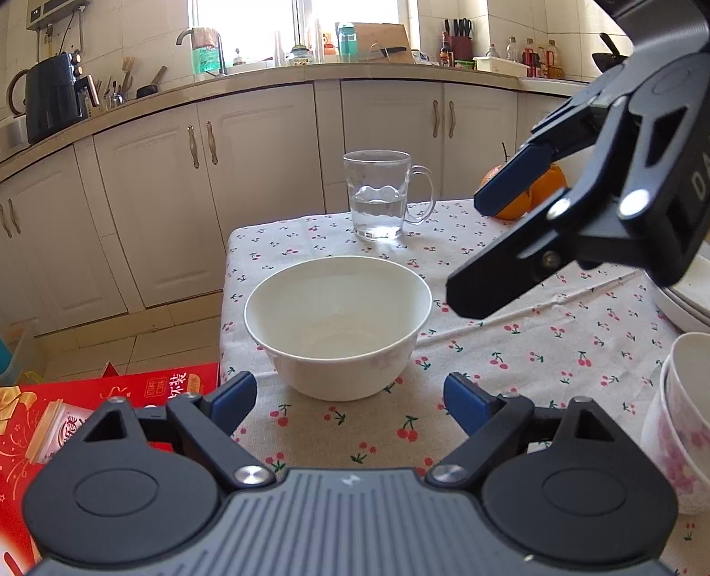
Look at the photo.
please estimate depth for the point at 465,391
A rough figure will do. -> 0.12m
Compute the depth of the point at 181,206 in camera coordinates. A rough figure will do. -> 0.99m
The point at 318,311 from the point at 463,206, distance? A rough figure will do. -> 0.36m
What's the camera's distance to the point at 599,307? A rough figure will do. -> 0.27m
